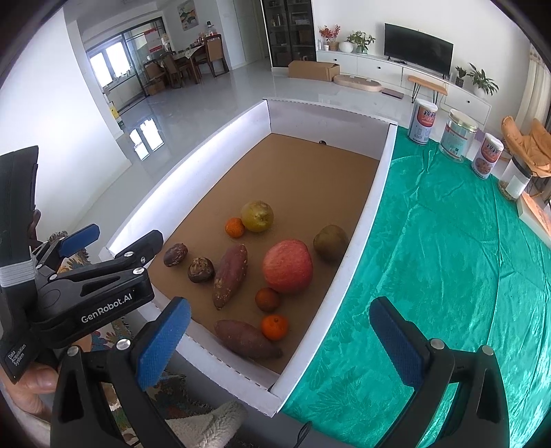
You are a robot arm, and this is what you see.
closer to viewer point [242, 227] vs point [209, 368]: Point [209, 368].
range to point [432, 288]: 25 centimeters.
farther from viewpoint point [440, 275] vs point [316, 387]: Point [440, 275].
